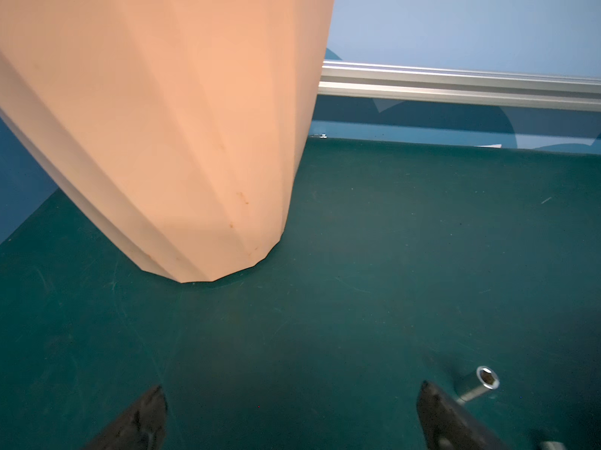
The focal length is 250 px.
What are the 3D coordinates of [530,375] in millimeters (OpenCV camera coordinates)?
(150, 92, 166)

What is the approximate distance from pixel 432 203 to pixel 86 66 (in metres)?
0.291

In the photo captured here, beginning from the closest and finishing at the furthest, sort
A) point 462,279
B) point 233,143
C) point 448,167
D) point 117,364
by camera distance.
1. point 233,143
2. point 117,364
3. point 462,279
4. point 448,167

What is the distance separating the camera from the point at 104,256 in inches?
7.85

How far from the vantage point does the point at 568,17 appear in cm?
32.7

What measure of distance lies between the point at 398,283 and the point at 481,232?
11.6cm

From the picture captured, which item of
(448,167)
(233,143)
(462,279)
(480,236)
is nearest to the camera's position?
(233,143)

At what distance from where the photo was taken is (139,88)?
8.7 centimetres

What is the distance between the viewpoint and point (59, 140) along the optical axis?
0.312ft

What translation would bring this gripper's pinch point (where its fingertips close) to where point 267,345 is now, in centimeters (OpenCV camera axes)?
(-1.9, 2.1, 7.0)

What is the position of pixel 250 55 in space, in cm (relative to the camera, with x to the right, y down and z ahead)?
(-1.9, -6.0, 9.6)

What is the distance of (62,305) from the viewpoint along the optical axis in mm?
171

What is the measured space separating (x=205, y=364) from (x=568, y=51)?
1.771ft

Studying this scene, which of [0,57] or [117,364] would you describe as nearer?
[0,57]

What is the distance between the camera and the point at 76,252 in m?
0.200

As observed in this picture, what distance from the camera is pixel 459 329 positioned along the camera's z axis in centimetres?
18.3

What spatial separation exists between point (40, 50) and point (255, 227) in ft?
0.392

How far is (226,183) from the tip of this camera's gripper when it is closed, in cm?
8.8

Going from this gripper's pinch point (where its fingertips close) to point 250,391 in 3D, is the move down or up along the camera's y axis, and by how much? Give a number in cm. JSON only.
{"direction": "down", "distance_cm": 3.9}

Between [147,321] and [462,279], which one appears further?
[462,279]

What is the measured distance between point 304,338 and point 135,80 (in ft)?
0.511

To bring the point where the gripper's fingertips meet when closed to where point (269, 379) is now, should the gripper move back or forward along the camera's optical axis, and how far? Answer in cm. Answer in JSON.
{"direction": "forward", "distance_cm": 5.7}

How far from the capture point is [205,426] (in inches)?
5.22

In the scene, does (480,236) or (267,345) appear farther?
(480,236)

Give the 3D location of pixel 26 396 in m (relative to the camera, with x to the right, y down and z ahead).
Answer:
(-0.156, 0.091, 0.135)

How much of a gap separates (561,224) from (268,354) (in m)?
0.322

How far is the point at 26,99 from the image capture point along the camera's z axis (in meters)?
0.084
